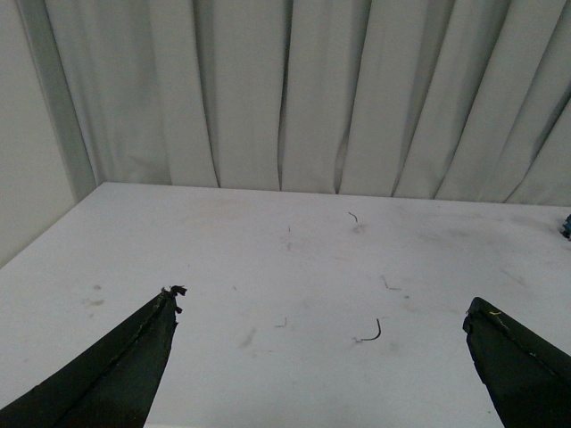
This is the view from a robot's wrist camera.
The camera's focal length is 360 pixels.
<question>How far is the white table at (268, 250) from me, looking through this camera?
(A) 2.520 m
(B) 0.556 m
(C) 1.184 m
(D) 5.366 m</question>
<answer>(B)</answer>
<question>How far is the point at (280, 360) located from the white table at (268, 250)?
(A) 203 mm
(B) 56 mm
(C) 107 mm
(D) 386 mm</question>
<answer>(A)</answer>
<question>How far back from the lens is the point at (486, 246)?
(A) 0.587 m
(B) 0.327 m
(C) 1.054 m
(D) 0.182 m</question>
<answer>(A)</answer>
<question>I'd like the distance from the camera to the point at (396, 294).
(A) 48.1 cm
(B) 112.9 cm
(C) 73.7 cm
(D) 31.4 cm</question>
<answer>(A)</answer>
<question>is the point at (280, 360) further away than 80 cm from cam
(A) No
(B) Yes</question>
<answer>(A)</answer>
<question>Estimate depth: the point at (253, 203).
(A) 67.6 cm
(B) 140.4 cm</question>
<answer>(A)</answer>
